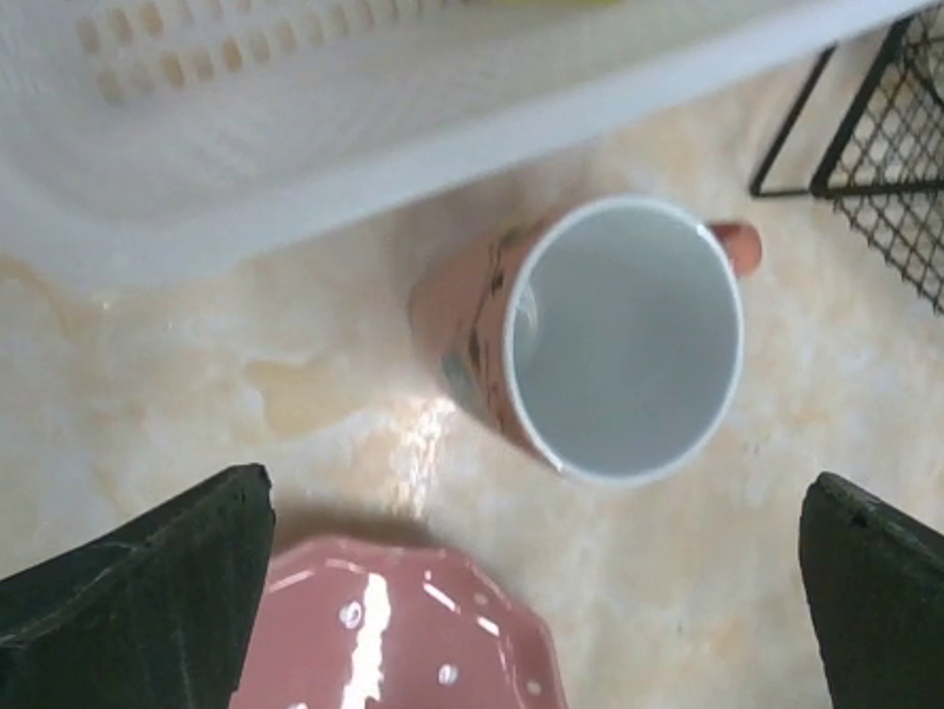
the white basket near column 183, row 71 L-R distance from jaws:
Left: 10.7 cm
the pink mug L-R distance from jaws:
Right: 1.8 cm
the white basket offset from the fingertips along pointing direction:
17.5 cm
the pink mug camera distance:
33.0 cm
